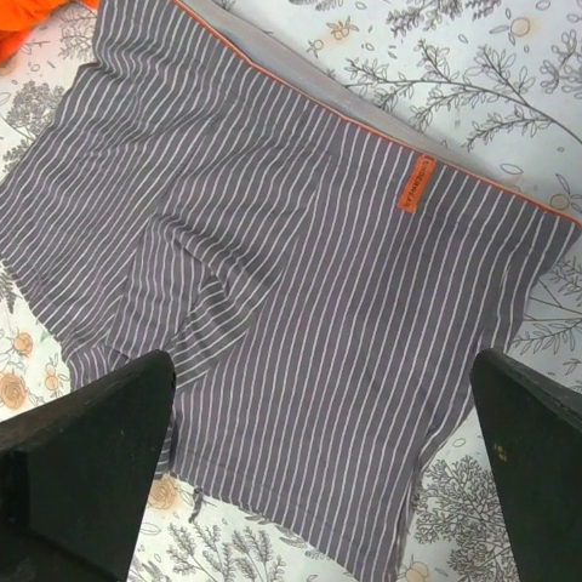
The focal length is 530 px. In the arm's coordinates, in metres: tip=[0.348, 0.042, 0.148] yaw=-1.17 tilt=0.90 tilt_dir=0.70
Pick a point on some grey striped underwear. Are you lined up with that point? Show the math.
Grey striped underwear: pixel (222, 229)
Where the gripper would land if lowered vertically: (419, 321)
Gap right in the image ≈ -0.123 m
Gap up in the image ≈ 0.054 m
Image right, in the arm's axes = (cos(yaw), sin(yaw)) = (cos(-1.17), sin(-1.17)) = (0.390, -0.921)
Image up, in the arm's axes = (-sin(yaw), cos(yaw)) = (0.921, 0.390)
Move = gap right × image right + gap up × image up = -0.123 × (0.390, -0.921) + 0.054 × (0.921, 0.390) = (0.002, 0.134) m
Goal = tip + move = (0.348, 0.042) + (0.002, 0.134) = (0.350, 0.176) m
Length of the move = √(0.002² + 0.134²) = 0.134 m
Lined up (within 0.02 m)? 0.134 ≥ 0.02, so no
